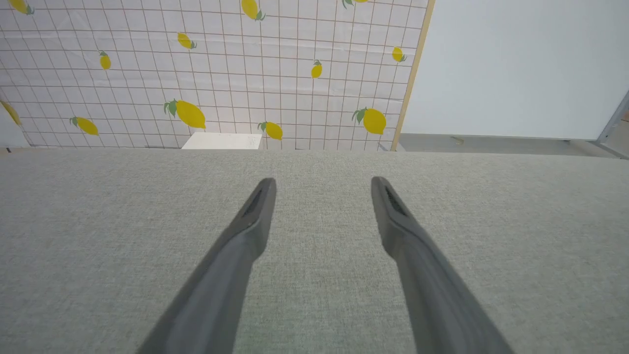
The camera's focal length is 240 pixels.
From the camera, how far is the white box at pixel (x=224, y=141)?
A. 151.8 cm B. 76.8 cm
B
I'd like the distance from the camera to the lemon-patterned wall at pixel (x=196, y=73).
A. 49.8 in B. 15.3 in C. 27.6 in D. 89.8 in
C
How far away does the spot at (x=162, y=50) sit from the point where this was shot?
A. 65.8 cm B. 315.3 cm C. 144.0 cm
A
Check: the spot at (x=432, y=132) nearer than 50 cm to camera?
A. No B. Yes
A
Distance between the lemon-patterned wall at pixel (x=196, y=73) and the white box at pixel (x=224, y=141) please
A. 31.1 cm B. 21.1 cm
B
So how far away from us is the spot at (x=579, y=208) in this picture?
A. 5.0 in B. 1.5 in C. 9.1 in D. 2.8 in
C
